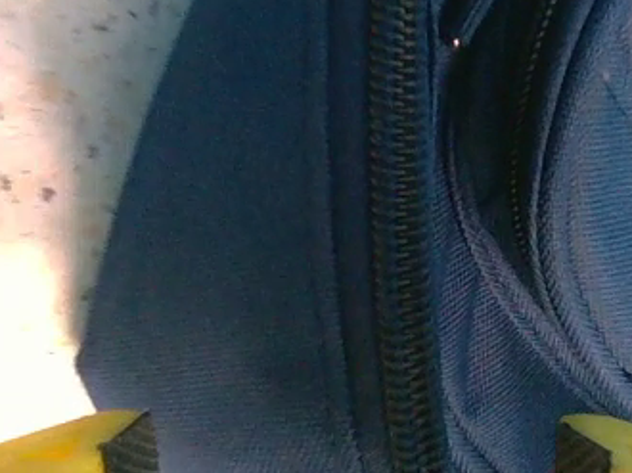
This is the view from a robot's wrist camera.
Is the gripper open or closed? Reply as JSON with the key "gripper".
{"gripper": "open"}
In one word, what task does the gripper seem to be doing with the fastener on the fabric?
Zipping
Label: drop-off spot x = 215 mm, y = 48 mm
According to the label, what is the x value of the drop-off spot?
215 mm
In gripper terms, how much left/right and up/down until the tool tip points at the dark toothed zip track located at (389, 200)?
0.4 centimetres to the right, then 3.0 centimetres up.
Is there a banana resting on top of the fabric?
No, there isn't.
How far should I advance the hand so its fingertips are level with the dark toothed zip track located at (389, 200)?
Approx. 1.1 centimetres.
